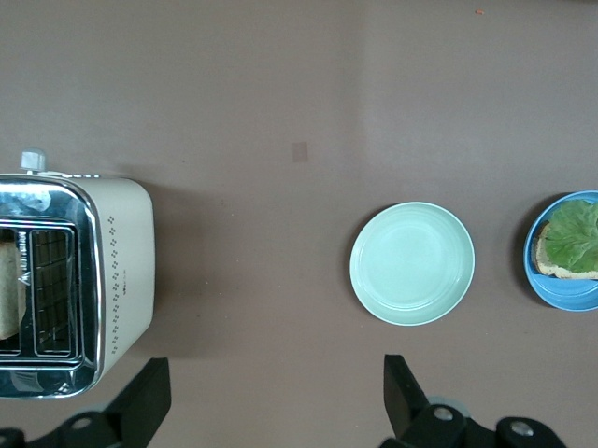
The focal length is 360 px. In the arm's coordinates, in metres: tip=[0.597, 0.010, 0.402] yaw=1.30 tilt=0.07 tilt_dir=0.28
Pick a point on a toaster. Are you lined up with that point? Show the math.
Toaster: pixel (78, 254)
Spot straight below the gripper: (286, 230)
Offset right in the image ≈ -0.216 m
Offset up in the image ≈ 0.008 m (as if seen from straight overhead; perspective puts the point's pixel below the landing spot)
Image right, in the arm's axes = (cos(yaw), sin(yaw)) = (cos(1.30), sin(1.30)) = (0.267, 0.964)
Image up, in the arm's axes = (-sin(yaw), cos(yaw)) = (-0.964, 0.267)
Move = offset right × image right + offset up × image up = -0.216 × (0.267, 0.964) + 0.008 × (-0.964, 0.267) = (-0.065, -0.206) m
Goal = tip + move = (0.597, 0.010) + (-0.065, -0.206) = (0.532, -0.196) m
Length of the move = √((-0.065)² + (-0.206)²) = 0.216 m
Lined up (within 0.02 m)? 0.216 ≥ 0.02, so no
